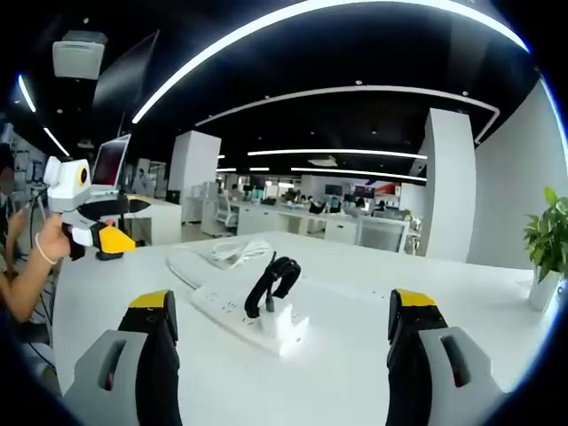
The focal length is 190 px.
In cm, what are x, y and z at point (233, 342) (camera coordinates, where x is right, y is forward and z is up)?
(-7.5, 23.5, -19.9)

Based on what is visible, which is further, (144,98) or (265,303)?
(144,98)

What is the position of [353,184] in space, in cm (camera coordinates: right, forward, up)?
(202.0, 501.9, 82.8)

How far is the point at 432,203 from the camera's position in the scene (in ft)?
6.408

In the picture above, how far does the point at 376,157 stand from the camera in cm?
461.1

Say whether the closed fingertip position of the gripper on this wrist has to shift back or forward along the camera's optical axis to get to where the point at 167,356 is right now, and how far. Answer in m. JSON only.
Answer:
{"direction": "back", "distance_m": 0.075}

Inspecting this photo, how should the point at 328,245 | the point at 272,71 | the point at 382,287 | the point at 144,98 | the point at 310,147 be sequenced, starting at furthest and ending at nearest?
the point at 310,147 → the point at 144,98 → the point at 272,71 → the point at 328,245 → the point at 382,287

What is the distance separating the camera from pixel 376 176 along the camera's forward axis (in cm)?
476.5

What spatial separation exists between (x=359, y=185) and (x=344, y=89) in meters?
3.259

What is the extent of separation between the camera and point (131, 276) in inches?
13.27

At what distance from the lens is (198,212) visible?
15.385 feet

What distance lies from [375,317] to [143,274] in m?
0.560

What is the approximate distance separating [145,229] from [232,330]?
2173 mm

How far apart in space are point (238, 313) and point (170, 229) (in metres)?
2.099

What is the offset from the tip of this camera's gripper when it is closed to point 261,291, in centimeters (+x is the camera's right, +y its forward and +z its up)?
(-3.6, 8.6, -3.9)

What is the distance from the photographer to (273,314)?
0.216 metres

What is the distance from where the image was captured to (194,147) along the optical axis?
4.551 meters

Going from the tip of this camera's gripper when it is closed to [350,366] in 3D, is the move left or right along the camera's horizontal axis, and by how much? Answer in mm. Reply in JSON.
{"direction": "right", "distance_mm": 88}

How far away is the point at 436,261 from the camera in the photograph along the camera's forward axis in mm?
719

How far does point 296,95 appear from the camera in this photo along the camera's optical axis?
101.87 inches

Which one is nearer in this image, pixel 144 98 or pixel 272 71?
pixel 272 71

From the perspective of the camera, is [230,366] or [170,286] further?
[170,286]

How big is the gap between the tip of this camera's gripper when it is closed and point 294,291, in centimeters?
34.1

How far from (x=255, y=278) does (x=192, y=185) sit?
4799 mm

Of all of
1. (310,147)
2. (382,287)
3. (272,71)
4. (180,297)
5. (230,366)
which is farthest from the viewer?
(310,147)

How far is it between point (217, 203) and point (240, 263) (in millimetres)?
3447

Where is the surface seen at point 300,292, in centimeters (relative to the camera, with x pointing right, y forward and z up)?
(4.5, 43.5, -19.5)
